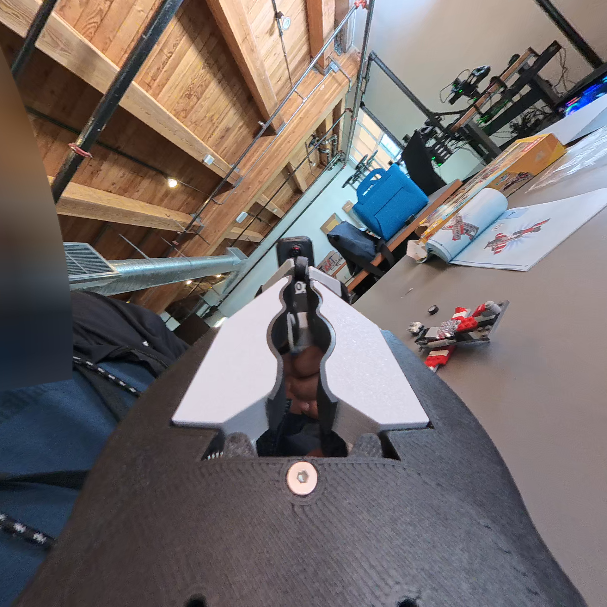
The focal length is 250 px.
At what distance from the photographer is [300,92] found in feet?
14.636

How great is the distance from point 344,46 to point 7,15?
14.293 feet

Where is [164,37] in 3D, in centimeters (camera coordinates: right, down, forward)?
(-129.2, -247.1, 236.8)

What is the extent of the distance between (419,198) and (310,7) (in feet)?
12.888

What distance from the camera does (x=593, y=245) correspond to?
24.4 cm

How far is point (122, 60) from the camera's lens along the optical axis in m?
2.252

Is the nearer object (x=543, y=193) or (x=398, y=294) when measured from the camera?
(x=543, y=193)

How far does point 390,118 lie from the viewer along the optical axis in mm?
4675

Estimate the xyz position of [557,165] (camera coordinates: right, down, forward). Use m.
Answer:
(0.431, -0.234, 0.432)

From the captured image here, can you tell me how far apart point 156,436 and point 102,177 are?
397.3 cm

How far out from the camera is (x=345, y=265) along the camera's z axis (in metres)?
2.504

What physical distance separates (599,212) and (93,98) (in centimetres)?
349.5

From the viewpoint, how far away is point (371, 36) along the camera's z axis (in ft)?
12.109

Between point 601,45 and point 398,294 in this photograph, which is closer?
point 398,294

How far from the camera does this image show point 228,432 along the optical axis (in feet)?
0.206

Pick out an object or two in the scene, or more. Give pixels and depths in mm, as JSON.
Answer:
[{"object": "yellow set box", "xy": [525, 157], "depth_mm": 469}, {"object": "grey table", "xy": [525, 427], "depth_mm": 171}, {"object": "small black wheel", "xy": [433, 309], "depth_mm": 379}, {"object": "open instruction booklet", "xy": [512, 236], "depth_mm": 373}]

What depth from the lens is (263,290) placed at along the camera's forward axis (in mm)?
195
